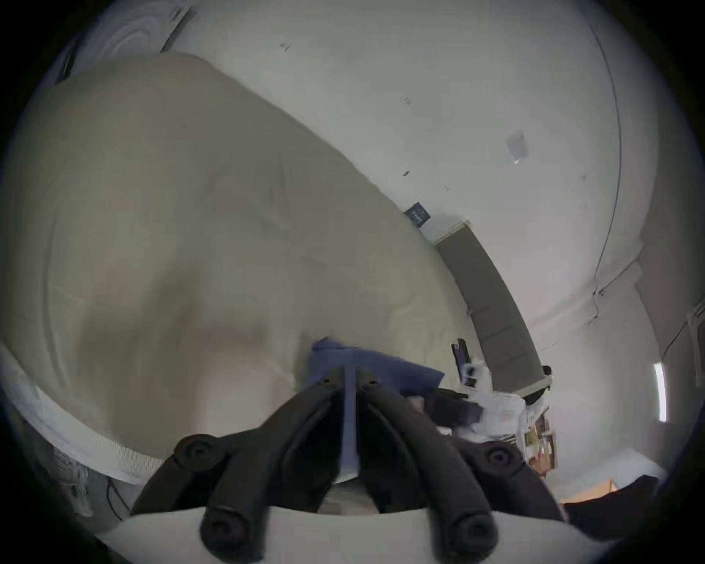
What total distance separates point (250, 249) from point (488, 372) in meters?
1.116

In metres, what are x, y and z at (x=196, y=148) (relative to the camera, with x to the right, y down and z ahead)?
(-0.261, -0.224, 0.234)

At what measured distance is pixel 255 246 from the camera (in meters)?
0.256

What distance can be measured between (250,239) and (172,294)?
132 mm

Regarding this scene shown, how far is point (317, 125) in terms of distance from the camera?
84.0 cm

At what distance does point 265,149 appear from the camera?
39.3 centimetres

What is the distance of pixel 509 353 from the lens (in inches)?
32.32

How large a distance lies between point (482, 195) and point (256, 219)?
1528 mm

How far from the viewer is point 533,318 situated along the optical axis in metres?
3.452

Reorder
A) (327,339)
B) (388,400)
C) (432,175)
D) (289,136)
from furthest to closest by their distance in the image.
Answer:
(432,175) > (289,136) > (327,339) > (388,400)

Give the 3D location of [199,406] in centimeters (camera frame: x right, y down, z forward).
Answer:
(-12.7, 10.2, 12.2)

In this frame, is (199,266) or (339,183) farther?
(339,183)

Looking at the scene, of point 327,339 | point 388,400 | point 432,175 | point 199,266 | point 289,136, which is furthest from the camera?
point 432,175

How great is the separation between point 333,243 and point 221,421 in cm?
34.8

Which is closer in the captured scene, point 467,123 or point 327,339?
point 327,339

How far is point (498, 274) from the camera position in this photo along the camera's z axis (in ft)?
3.411

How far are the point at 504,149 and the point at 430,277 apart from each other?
3.499 feet

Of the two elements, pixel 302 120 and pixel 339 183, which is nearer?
pixel 339 183

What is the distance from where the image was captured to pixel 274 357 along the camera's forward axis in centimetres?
20.3

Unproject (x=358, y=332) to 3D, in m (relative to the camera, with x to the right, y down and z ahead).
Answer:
(0.008, 0.080, 0.333)

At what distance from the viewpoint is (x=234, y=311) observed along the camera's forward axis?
0.194 m

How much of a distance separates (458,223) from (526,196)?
70.1cm

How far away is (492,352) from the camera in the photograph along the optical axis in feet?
2.878
